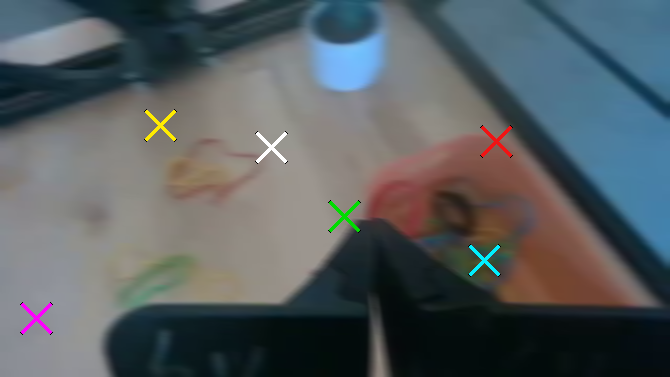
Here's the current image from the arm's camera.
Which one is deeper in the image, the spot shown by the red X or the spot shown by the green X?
I'd go with the spot shown by the green X.

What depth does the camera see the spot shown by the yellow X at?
45.1 cm, roughly.

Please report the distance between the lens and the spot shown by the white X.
42.3 cm from the camera.

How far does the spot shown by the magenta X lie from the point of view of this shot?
It's about 34.2 cm away.

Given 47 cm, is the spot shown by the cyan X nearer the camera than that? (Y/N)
Y

